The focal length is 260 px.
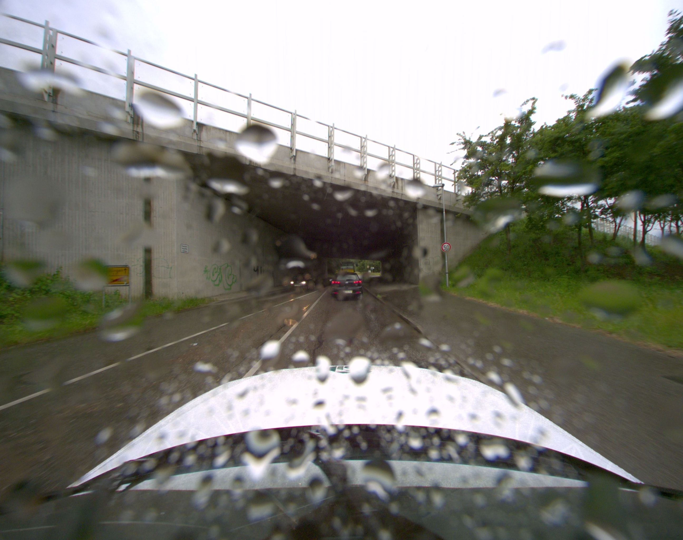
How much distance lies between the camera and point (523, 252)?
1971 centimetres

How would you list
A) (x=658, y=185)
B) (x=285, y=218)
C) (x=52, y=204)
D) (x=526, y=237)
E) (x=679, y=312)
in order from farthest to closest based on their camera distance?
(x=285, y=218) > (x=526, y=237) > (x=52, y=204) > (x=658, y=185) > (x=679, y=312)

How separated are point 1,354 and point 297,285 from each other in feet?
55.2

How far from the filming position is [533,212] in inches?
613

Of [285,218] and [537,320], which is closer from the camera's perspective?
[537,320]

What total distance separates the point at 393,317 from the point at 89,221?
45.2 feet

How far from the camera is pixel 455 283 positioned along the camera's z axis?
15.7m

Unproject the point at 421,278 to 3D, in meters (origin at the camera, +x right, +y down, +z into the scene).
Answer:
(6.23, 0.80, 21.28)

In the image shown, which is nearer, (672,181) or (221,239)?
(672,181)

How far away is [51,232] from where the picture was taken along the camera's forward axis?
35.2 feet

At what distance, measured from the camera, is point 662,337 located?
4410 mm

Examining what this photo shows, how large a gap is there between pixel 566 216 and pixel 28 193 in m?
25.5

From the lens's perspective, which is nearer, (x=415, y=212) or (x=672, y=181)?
(x=672, y=181)

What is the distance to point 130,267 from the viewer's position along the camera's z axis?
8.98 metres

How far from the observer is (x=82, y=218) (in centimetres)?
1124

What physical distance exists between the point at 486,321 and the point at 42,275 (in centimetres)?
1437

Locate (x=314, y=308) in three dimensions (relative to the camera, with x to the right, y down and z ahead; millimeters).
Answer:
(-1298, 1625, 10533)

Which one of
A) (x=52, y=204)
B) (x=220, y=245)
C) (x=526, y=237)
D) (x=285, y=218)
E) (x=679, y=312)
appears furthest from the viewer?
(x=285, y=218)

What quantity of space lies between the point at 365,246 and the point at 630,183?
37.9m

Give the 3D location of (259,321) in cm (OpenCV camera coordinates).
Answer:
(-265, 161, 787)

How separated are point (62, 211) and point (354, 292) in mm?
13185

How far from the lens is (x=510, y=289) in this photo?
11.2m

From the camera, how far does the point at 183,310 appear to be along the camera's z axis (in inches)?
409
